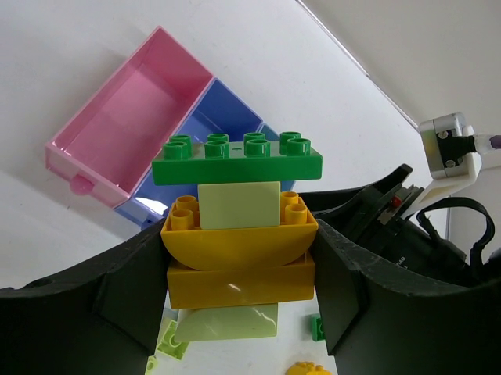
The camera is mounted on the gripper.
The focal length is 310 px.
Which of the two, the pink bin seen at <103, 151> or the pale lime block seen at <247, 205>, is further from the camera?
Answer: The pink bin.
